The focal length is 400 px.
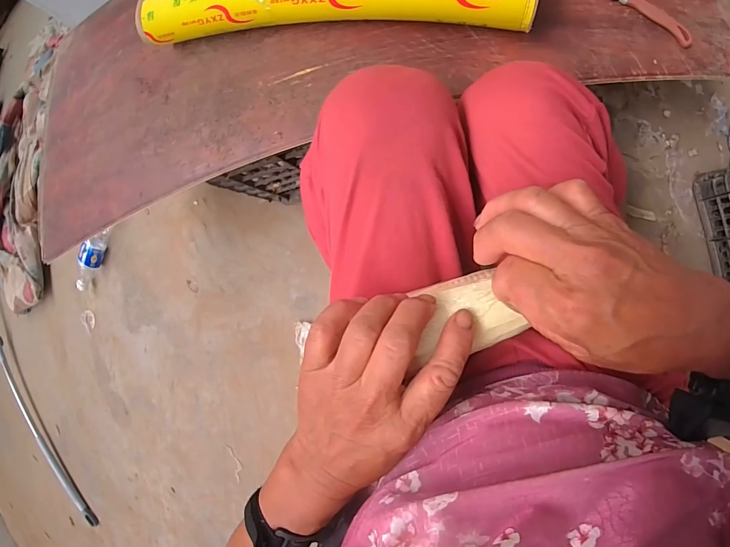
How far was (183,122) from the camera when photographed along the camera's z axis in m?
0.395

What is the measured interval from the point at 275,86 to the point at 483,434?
36.4 centimetres

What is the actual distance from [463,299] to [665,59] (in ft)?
1.146

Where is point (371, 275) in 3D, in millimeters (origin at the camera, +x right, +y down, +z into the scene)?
(4, 1, 266)

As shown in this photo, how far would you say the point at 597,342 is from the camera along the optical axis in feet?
0.506

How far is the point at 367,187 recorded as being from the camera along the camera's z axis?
245 millimetres

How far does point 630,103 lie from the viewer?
550 millimetres

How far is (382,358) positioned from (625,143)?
0.619 metres

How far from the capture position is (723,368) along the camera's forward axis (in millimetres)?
140

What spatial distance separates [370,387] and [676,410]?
0.189m

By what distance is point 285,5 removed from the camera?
30.4 centimetres

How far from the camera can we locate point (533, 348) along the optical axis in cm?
27.5

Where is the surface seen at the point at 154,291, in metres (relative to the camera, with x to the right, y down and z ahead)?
(-0.448, 0.032, 0.756)

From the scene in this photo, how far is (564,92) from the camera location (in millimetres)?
230

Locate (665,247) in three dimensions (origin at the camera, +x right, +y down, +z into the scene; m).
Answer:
(0.502, -0.050, 0.541)

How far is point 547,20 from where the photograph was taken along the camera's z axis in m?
0.316

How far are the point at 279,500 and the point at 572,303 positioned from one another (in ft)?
0.747

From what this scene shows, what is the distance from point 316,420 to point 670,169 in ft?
2.270
